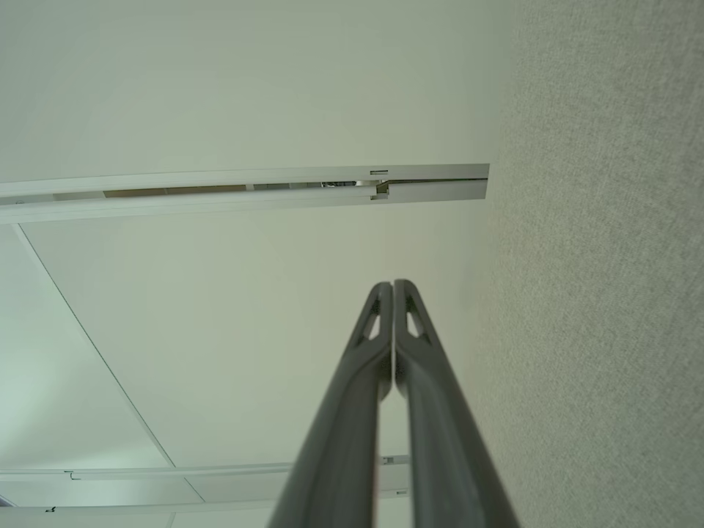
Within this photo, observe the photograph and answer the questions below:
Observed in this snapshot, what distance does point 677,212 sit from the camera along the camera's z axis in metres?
0.143

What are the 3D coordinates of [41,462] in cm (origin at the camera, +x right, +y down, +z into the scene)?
(-107.0, 68.5, 128.9)

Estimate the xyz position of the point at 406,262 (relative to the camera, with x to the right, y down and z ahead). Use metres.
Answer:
(0.127, -0.002, 0.822)

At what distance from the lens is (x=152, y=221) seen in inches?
31.03

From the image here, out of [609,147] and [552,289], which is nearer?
[609,147]

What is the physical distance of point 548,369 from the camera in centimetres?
25.7

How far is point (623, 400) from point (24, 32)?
36.55 inches

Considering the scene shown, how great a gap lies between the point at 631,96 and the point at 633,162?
0.033 metres

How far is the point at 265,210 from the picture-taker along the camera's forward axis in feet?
2.510

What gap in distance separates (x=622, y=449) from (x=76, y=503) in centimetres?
194.0

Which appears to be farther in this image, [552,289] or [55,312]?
[55,312]

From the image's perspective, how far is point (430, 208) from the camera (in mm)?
749

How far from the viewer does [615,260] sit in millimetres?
181

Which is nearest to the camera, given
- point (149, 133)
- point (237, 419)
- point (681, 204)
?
point (681, 204)

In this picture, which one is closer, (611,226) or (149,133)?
(611,226)

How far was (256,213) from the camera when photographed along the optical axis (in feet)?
2.518

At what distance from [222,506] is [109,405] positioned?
639 mm

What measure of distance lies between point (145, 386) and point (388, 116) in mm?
986

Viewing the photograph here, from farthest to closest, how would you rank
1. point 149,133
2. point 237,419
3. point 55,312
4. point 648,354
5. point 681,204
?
point 237,419 > point 55,312 > point 149,133 > point 648,354 > point 681,204

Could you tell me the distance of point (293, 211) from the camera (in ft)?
2.507

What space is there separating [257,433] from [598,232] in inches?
47.81

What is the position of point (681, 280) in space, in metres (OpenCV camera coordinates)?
(0.141, 0.007, 0.142)

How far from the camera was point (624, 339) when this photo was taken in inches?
6.96
